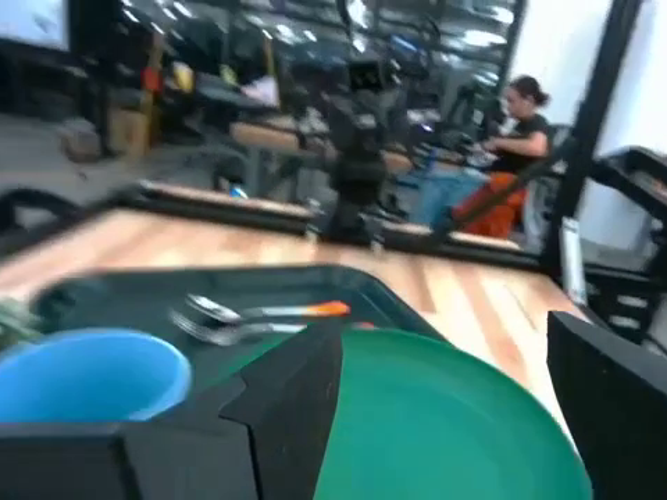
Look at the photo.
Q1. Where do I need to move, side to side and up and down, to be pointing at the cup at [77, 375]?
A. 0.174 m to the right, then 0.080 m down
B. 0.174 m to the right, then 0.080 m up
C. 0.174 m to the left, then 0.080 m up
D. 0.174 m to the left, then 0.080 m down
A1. D

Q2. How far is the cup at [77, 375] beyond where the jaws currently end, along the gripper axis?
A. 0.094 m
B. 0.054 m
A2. A

